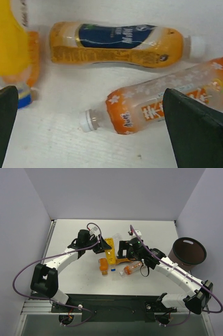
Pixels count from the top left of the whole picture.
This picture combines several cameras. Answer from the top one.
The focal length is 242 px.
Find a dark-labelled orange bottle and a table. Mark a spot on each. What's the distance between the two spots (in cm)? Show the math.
Dark-labelled orange bottle: pixel (115, 44), depth ≈ 32.4 cm
Table: pixel (89, 100), depth ≈ 38.6 cm
Gap across the image ≈ 9.2 cm
Depth gap = 38.6 - 32.4 = 6.2 cm
Straight-line distance = √(gap across the image² + depth gap²) = √(9.2² + 6.2²) = 11.1 cm
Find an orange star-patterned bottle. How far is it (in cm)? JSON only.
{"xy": [146, 100], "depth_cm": 30.9}
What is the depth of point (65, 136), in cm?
38.9
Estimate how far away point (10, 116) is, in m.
0.136
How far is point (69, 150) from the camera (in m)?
0.386
